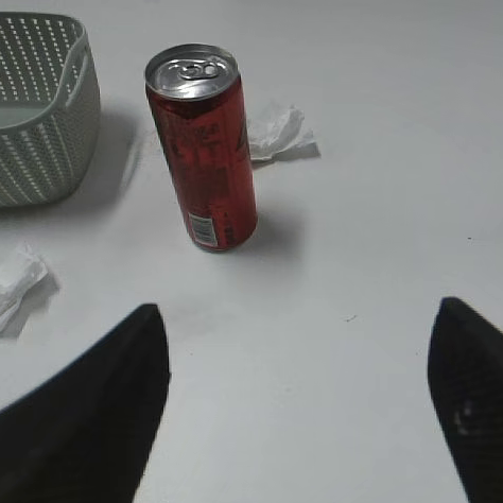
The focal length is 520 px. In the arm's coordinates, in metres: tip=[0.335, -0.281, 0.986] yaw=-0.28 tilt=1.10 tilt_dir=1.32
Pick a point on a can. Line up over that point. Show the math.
Can: pixel (204, 149)
Spot straight below the gripper: below the picture
Error right in the picture ≈ -0.061 m
Error up in the picture ≈ 0.182 m
Picture right, in the arm's axes = (cos(yaw), sin(yaw)) = (cos(-0.28), sin(-0.28)) = (0.961, -0.276)
Picture up, in the arm's axes = (-sin(yaw), cos(yaw)) = (0.276, 0.961)
Move = error right × picture right + error up × picture up = -0.061 × (0.961, -0.276) + 0.182 × (0.276, 0.961) = (-0.008, 0.192) m
Goal = tip + move = (0.335, -0.281) + (-0.008, 0.192) = (0.327, -0.089) m
Distance to move = √((-0.008)² + 0.192²) = 0.192 m
Lined up before the move (within 0.02 m)? 0.192 ≥ 0.02, so no
